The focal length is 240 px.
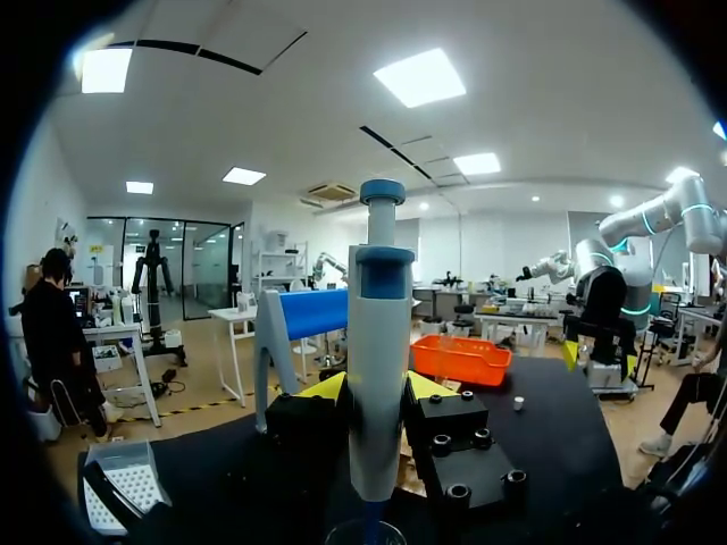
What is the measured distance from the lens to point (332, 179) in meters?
3.683

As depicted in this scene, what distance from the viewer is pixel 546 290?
3.839 m

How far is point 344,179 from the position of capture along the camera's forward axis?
12.185 ft

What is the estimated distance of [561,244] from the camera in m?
3.903

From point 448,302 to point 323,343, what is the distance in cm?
229.1

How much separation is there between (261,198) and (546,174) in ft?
17.087

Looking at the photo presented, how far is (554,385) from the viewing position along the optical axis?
1.603 feet

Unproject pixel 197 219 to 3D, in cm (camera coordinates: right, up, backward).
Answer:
(-415.3, 151.6, -438.1)

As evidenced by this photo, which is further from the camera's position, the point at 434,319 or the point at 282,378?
the point at 434,319

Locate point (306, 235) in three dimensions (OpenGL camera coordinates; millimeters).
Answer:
(-1621, 1159, -5498)

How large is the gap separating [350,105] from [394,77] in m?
0.592

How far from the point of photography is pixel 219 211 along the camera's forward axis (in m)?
4.802

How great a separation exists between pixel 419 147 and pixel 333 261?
1833mm

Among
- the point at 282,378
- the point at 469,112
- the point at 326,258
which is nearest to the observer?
the point at 282,378

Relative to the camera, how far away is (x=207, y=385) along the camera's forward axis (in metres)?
1.751

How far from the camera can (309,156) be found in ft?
9.222

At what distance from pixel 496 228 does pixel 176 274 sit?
23.679ft

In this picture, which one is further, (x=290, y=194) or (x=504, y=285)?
(x=290, y=194)

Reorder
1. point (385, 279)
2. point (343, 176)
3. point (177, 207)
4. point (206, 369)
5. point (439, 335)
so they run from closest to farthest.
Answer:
point (385, 279), point (439, 335), point (206, 369), point (343, 176), point (177, 207)

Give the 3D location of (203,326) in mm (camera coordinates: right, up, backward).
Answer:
(-3414, -845, -3903)

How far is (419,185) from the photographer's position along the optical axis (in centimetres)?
392.2

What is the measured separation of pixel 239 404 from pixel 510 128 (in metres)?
3.706
